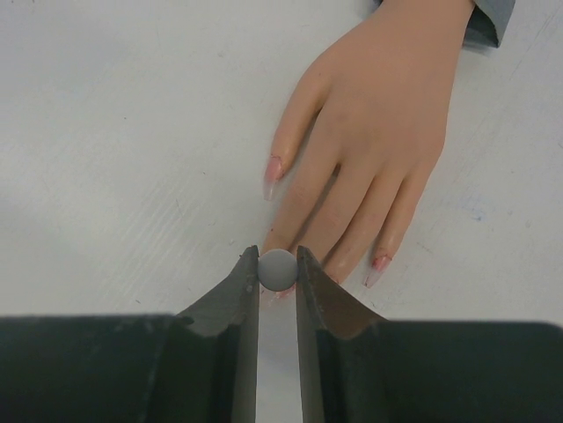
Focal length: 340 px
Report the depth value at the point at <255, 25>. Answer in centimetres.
Approx. 22.1 cm.
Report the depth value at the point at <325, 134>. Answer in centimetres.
Approx. 17.4 cm.
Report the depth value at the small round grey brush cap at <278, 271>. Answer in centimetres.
Approx. 12.5 cm.
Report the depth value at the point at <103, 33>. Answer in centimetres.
Approx. 22.2 cm.
